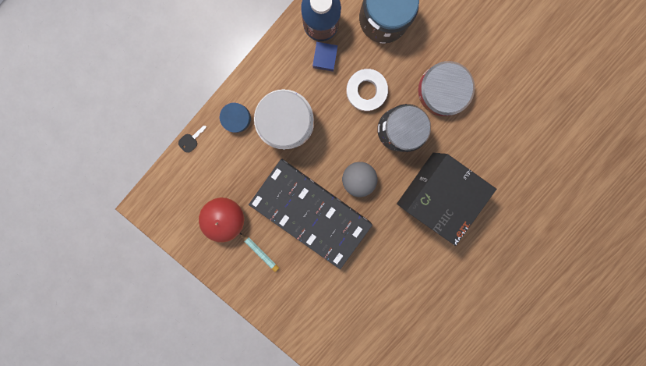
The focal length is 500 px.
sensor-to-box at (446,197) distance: 0.74 m
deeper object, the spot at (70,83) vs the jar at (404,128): the spot at (70,83)
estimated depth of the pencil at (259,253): 0.84 m
